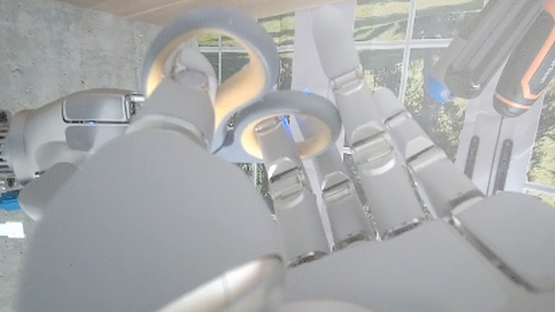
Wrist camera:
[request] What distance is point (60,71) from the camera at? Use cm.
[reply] 72.9
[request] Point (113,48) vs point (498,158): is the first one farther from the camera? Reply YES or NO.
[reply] YES
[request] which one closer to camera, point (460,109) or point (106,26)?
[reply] point (460,109)
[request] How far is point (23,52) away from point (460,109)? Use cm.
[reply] 84.9
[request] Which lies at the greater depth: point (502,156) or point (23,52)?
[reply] point (23,52)
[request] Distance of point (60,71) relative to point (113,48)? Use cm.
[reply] 12.5
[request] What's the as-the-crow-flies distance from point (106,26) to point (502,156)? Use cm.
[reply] 88.4
